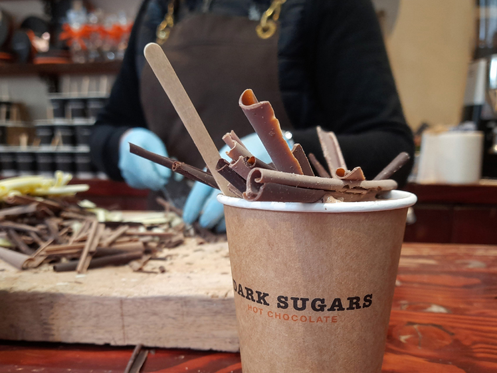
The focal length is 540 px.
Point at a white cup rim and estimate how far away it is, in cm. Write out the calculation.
Position in the image: (320, 207)
Endpoints: (217, 199), (416, 201)
Size in the image = √((416 − 217)² + (201 − 199)²) = 199 px
Physical size ≈ 8.3 cm
Depth = focal length × physical size ÷ size in the image = 540 × 8.3 ÷ 199 = 22.5 cm
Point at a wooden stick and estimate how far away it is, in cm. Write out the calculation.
Position in the image: (185, 110)
Endpoints: (150, 43), (228, 192)
Size in the image = √((228 − 150)² + (192 − 43)²) = 168 px
Physical size ≈ 8.0 cm
Depth = focal length × physical size ÷ size in the image = 540 × 8.0 ÷ 168 = 25.7 cm
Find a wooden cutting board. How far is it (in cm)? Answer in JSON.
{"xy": [99, 300], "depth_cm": 35.5}
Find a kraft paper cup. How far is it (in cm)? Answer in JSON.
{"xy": [313, 310], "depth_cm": 23.3}
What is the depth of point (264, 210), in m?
0.230
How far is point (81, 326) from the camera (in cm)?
36.1
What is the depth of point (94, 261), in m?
0.426
